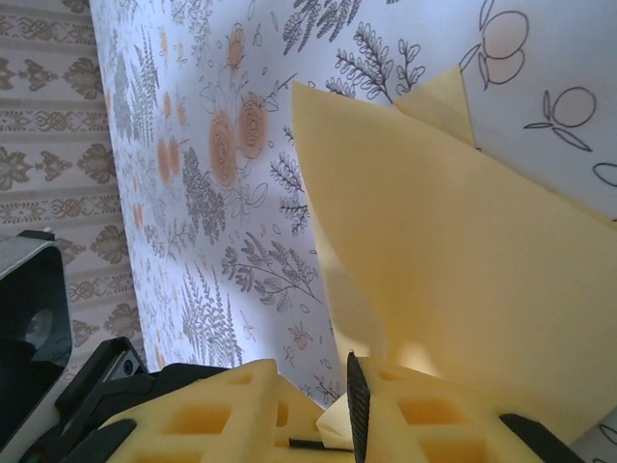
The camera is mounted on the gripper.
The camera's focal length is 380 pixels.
Prompt: fingers -> the yellow paper at column 485, row 275: lateral, vertical, depth? In meters, please. Tell me briefly.
Response: 0.036 m right, 0.029 m up and 0.001 m back from the fingertips.

